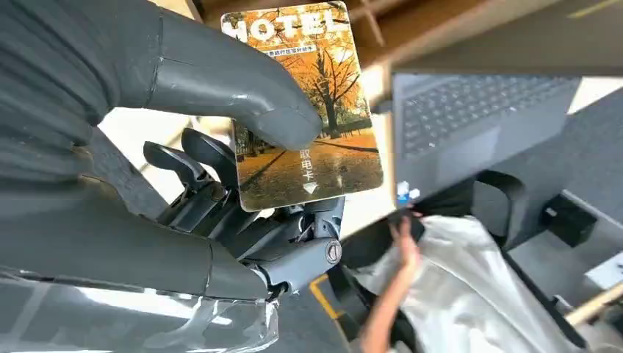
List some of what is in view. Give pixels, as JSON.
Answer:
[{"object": "card", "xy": [313, 110]}]

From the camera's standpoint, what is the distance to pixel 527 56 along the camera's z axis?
0.215m
